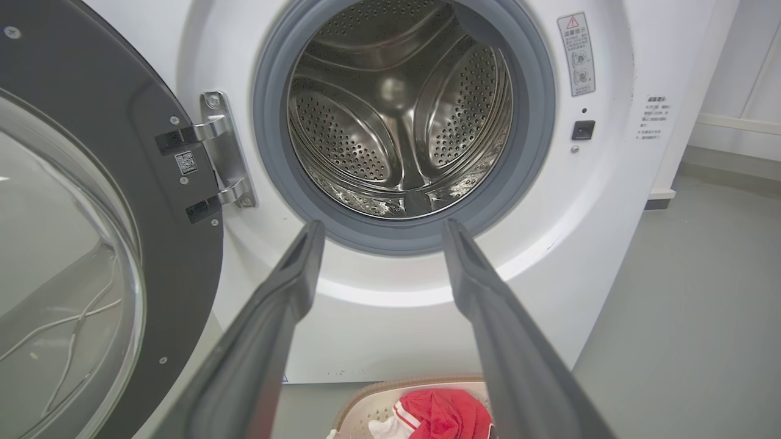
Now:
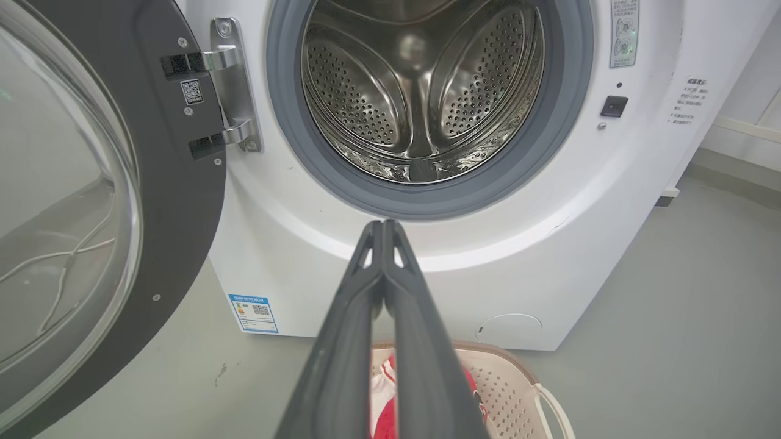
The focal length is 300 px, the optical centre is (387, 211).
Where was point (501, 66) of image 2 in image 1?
[479, 96]
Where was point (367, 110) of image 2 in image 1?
[357, 149]
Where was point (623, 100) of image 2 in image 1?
[591, 123]
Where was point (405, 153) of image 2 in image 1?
[398, 187]
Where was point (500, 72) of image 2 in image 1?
[479, 102]
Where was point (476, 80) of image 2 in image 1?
[457, 112]
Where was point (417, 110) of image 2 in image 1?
[404, 145]
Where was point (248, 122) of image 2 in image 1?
[241, 181]
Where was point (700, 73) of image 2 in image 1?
[658, 91]
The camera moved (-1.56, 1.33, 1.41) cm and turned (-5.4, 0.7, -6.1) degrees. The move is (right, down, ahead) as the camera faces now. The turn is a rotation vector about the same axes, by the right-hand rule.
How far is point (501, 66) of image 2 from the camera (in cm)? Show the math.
Same point in image 1: (479, 96)
Lens distortion: small
With the camera's turn undone = (479, 96) rotated by (5.4, -0.7, 6.1) degrees = (492, 74)
Disparity in x = 492 - 501 = -9 px, too small to triangulate
Estimated depth: about 66.5 cm
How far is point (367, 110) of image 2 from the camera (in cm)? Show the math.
Same point in image 1: (357, 149)
Lens distortion: small
With the camera's turn undone = (357, 149) rotated by (5.4, -0.7, 6.1) degrees = (361, 116)
Disparity in x = 361 - 367 = -6 px, too small to triangulate
Estimated depth: about 73.2 cm
